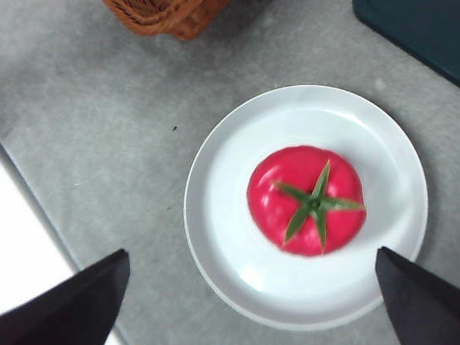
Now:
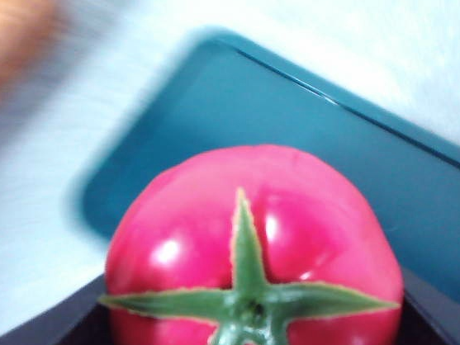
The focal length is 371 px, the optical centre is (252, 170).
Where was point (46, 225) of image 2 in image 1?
[325, 14]
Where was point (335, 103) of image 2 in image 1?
out of view
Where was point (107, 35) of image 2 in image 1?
out of view
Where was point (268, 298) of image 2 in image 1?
moved
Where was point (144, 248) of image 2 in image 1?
moved
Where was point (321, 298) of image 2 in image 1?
moved
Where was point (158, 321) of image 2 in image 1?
moved
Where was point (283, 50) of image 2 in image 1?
out of view
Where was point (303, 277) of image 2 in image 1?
moved
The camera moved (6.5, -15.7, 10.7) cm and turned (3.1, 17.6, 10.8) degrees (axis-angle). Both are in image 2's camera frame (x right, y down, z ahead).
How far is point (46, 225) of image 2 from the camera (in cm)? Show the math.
Match in image 1: (325, 14)
Lens distortion: small
Without the rotation = (325, 14) rotated by (-3.1, -17.6, -10.8) degrees = (182, 37)
Parallax in y = 37 - 225 = -188 px
Pixels from centre = 37 - 170 = -133 px
Depth = (focal length * move down - pixels from centre * move ahead) / parallax = (371 * (-15.7) - (-133) * 10.7) / (-188) = (-5824.7 - (-1423.1)) / (-188) = -4401.6 / (-188) = 23.4 cm
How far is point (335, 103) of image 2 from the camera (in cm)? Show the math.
Match in image 1: out of view, so can't triangulate
Depth by eye: about 24.9 cm
